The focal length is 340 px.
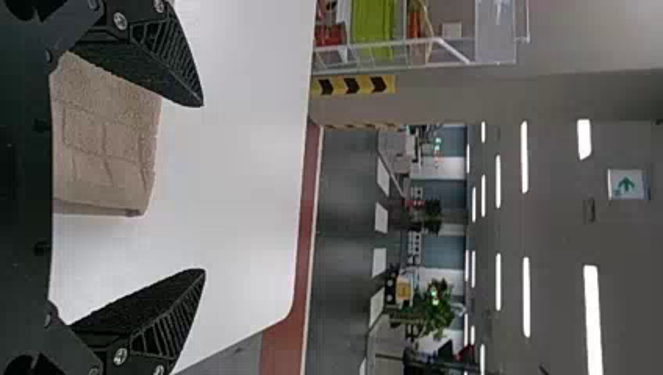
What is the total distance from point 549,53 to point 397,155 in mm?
6426

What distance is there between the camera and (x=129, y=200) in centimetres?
26.2

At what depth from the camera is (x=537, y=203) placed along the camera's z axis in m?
5.440

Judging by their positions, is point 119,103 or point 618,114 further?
point 618,114

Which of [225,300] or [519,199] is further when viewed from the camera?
[519,199]

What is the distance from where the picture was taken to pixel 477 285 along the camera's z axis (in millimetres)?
11183

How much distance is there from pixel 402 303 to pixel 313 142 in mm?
6683

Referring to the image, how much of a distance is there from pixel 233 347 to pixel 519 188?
6.314 m

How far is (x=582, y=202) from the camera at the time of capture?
380.9 cm

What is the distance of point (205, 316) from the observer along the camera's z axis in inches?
16.04

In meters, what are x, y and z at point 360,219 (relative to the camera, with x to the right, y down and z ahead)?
(0.380, 0.535, 5.443)

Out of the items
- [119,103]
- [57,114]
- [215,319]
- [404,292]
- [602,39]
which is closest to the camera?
[57,114]

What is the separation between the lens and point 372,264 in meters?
6.770

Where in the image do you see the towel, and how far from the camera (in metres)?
(107, 141), 0.260 metres

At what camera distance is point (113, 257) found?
29.1 centimetres

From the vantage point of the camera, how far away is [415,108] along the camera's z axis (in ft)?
8.690

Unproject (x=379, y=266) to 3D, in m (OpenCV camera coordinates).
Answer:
(0.940, 1.777, 7.509)

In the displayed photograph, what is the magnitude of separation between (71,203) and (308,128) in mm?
2877
